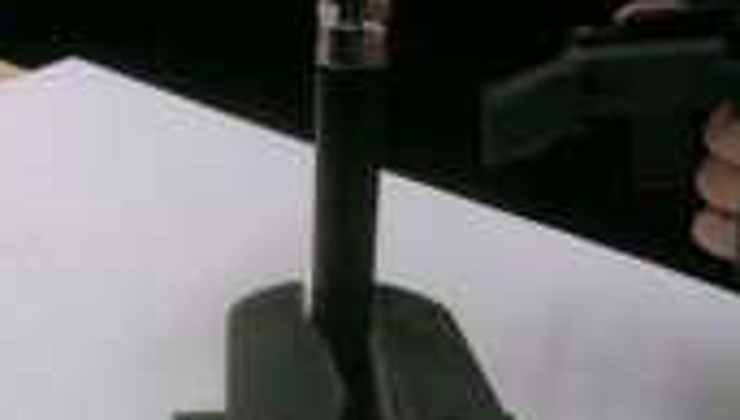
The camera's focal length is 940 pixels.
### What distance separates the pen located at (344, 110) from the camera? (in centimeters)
approximately 9 cm

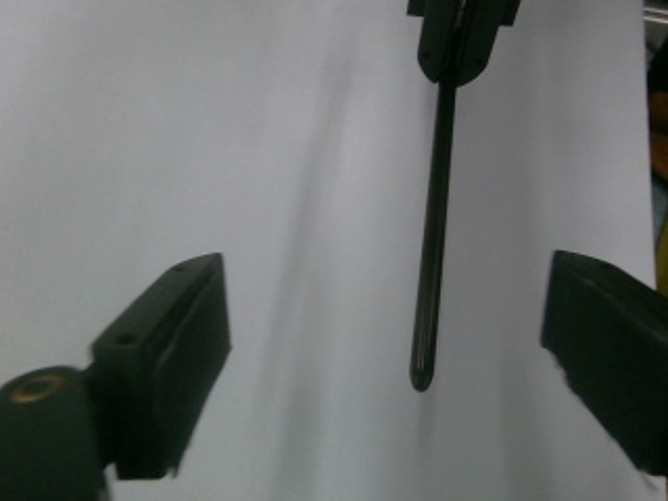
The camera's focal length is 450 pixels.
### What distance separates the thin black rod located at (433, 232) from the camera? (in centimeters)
approximately 12 cm

